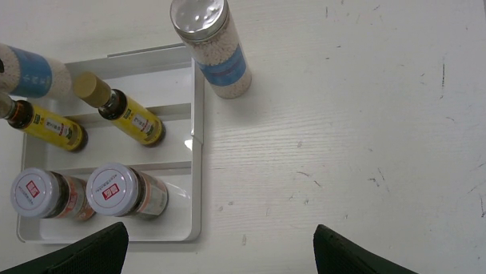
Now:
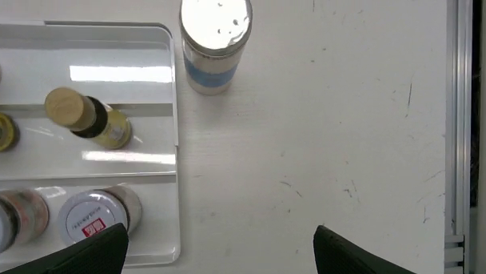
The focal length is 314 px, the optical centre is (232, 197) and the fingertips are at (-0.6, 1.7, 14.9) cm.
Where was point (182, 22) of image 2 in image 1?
[173, 21]
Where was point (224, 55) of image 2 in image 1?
[208, 37]
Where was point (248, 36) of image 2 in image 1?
[225, 17]
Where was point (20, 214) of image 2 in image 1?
[70, 189]
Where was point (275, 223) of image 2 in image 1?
[292, 213]
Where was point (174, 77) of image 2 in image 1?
[194, 81]
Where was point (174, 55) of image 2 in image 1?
[194, 64]
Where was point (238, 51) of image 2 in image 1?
[223, 36]
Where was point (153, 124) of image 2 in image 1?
[181, 125]
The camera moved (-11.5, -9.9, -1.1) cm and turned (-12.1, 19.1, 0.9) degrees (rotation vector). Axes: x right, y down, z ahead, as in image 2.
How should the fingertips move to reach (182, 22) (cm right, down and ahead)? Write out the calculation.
In image 1: (173, 21)
Lens distortion: small
Corrected for the turn = (173, 21) rotated by (12.1, -19.1, -0.9) degrees = (24, -115)
Parallax in x = 24 - 182 = -158 px
Pixels from centre = 24 - 232 = -208 px
Depth = (focal length * move right - pixels from centre * move ahead) / parallax = (314 * (-11.5) - (-208) * (-1.1)) / (-158) = (-3611 - 228.8) / (-158) = -3839.8 / (-158) = 24.3 cm
Right of the camera = (x - centre x) * depth / focal length = (182 - 232) * 24.3 / 314 = -3.9 cm
Down from the camera = (y - centre y) * depth / focal length = (22 - 197) * 24.3 / 314 = -13.5 cm
From the fingertips = (right, down, depth) - fingertips = (-3.9, -13.5, 24.3) - (-0.6, 1.7, 14.9) = (-3.3, -15.2, 9.4) cm
Is that point where the fingertips would close? no
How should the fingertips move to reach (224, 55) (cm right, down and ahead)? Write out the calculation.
In image 1: (208, 37)
Lens distortion: small
Corrected for the turn = (208, 37) rotated by (12.1, -19.1, -0.9) degrees = (78, -79)
Parallax in x = 78 - 224 = -146 px
Pixels from centre = 78 - 232 = -154 px
Depth = (focal length * move right - pixels from centre * move ahead) / parallax = (314 * (-11.5) - (-154) * (-1.1)) / (-146) = (-3611 - 169.4) / (-146) = -3780.4 / (-146) = 25.9 cm
Right of the camera = (x - centre x) * depth / focal length = (224 - 232) * 25.9 / 314 = -0.7 cm
Down from the camera = (y - centre y) * depth / focal length = (55 - 197) * 25.9 / 314 = -11.7 cm
From the fingertips = (right, down, depth) - fingertips = (-0.7, -11.7, 25.9) - (-0.6, 1.7, 14.9) = (-0.1, -13.4, 11.0) cm
Is that point where the fingertips would close? no
